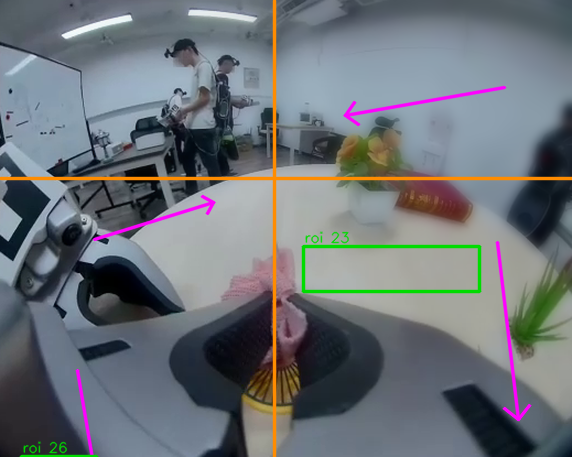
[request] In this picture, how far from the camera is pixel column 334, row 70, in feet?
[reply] It's about 7.7 ft away.
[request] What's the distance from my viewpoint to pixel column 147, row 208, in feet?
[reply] Its depth is about 5.7 ft.
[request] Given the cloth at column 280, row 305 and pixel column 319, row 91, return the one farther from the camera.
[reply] The farther one is pixel column 319, row 91.
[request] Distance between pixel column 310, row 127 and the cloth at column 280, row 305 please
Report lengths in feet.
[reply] Roughly 11.2 ft.
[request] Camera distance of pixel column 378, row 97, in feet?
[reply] Maybe 6.5 ft.
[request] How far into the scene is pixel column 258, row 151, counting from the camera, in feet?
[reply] It's about 13.6 ft away.
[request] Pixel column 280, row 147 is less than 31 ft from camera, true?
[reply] Yep.
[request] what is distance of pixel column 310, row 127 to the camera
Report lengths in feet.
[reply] 9.3 ft.
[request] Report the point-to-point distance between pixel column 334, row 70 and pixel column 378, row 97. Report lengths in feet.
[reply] ~3.8 ft
